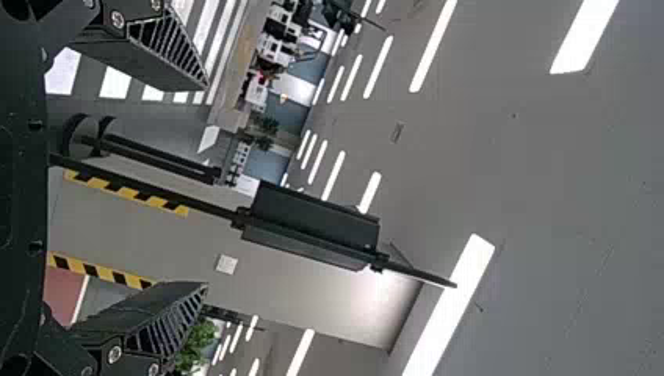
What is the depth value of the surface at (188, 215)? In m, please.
Approx. 2.27 meters.
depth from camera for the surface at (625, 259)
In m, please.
Approx. 1.41 meters.
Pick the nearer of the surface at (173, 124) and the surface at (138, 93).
The surface at (138, 93).
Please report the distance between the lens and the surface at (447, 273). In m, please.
Approx. 2.47 meters.
